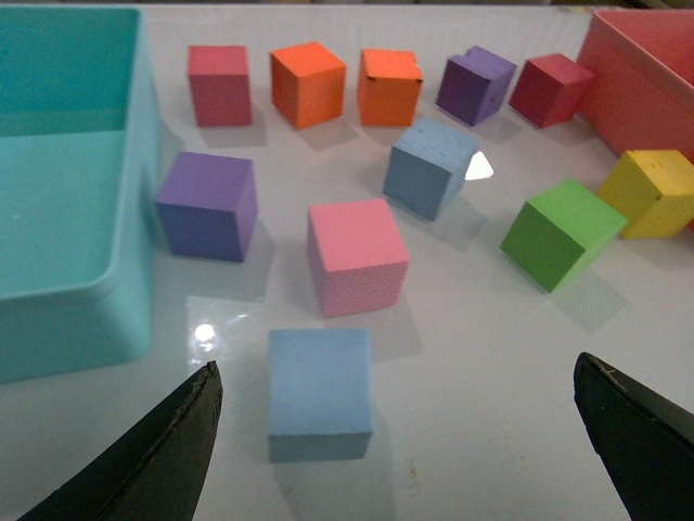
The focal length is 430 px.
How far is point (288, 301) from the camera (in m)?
0.339
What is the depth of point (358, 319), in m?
0.334
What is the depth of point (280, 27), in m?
0.627
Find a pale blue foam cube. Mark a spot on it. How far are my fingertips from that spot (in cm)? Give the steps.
Where the fingertips would meet: pixel (384, 358), depth ~ 10.2 cm
Pale blue foam cube: pixel (432, 154), depth ~ 37.1 cm
Forward = object depth - fingertip depth = 37.1 - 10.2 = 26.9 cm
Right of the fingertips ~ 6.4 cm
Down from the fingertips ~ -11.7 cm
Distance = sqrt(forward**2 + right**2 + down**2) = sqrt(26.9**2 + 6.4**2 + (-11.7)**2) = 30.0 cm
